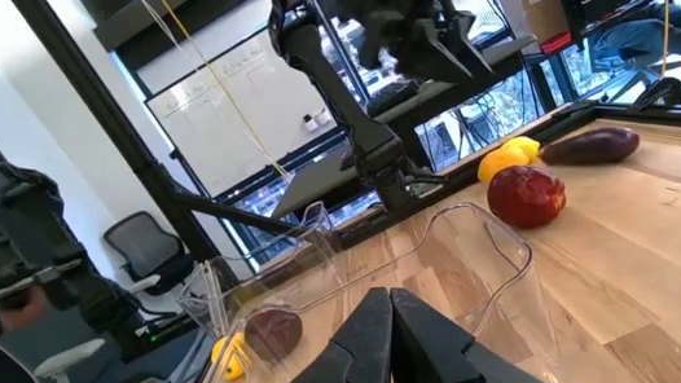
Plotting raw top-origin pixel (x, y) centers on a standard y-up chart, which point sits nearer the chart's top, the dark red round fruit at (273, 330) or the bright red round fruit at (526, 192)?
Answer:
the dark red round fruit
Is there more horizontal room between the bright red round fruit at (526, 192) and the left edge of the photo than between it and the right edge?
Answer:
yes
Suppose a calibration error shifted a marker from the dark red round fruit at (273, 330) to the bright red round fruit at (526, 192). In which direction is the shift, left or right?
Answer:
right
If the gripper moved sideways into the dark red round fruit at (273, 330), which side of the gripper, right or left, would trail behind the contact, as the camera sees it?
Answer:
right
